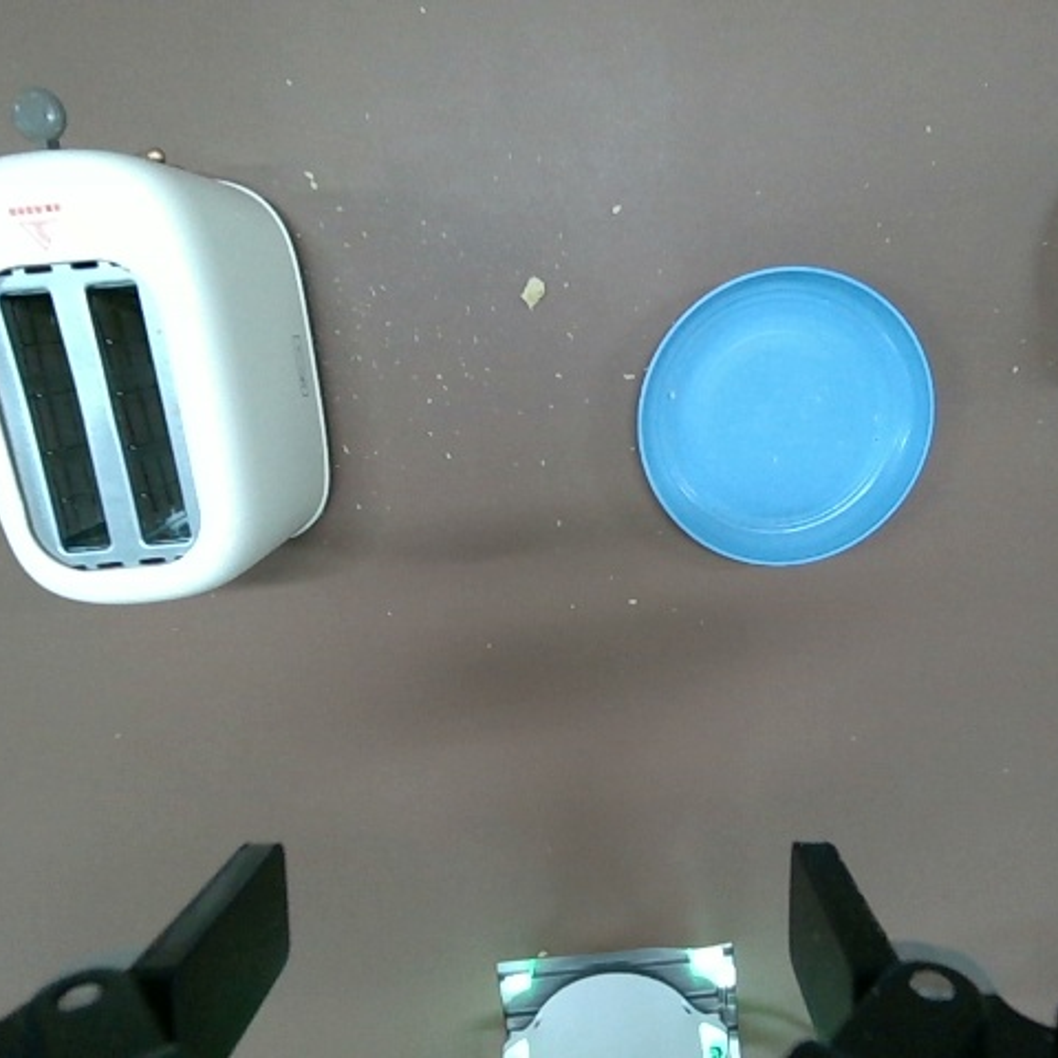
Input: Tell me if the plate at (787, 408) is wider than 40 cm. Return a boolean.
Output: False
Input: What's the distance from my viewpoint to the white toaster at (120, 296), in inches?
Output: Close to 16.9 in.
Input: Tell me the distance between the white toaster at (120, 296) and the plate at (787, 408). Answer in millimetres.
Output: It comes to 403 mm.
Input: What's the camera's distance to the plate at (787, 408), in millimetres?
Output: It's roughly 582 mm from the lens.
